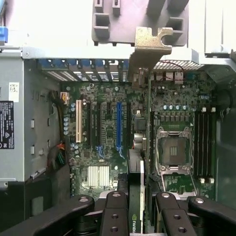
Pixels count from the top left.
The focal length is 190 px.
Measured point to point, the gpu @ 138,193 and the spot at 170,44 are 37.6 cm apart.
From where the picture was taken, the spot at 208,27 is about 42.1 cm away.
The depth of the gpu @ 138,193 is 12.8 cm.
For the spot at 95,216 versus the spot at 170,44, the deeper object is the spot at 170,44.
